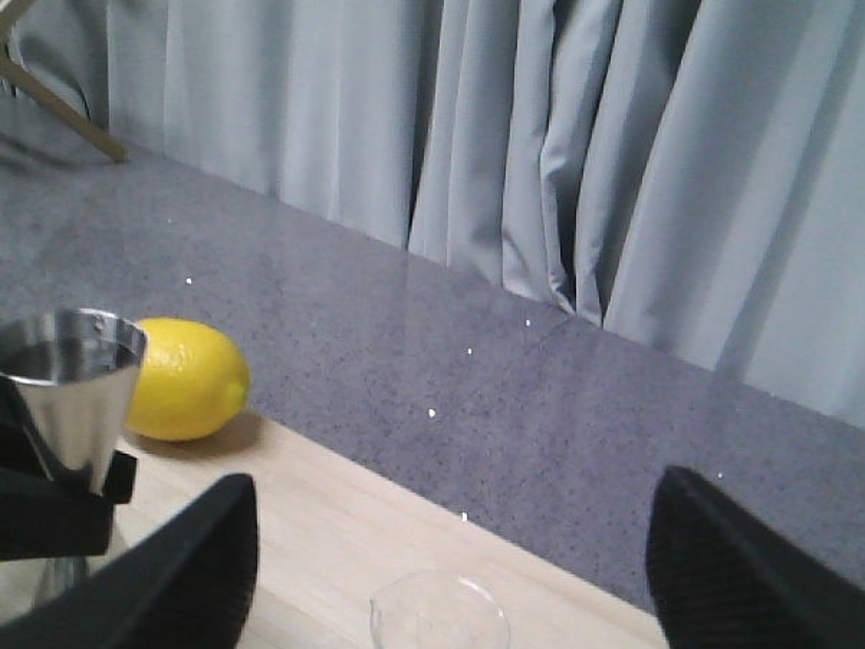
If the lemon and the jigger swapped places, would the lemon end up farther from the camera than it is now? no
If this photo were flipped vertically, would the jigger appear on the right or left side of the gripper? left
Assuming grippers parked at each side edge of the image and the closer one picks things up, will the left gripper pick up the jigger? yes
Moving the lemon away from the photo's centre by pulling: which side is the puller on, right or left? left
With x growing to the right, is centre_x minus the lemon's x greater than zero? yes
